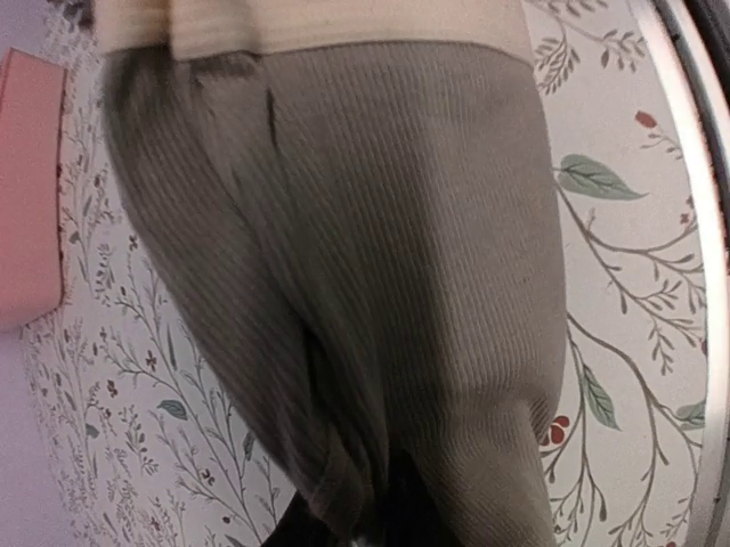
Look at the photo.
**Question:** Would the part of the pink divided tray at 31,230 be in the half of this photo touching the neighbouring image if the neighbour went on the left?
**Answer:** yes

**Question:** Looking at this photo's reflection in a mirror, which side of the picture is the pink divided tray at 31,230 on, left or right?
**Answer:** right

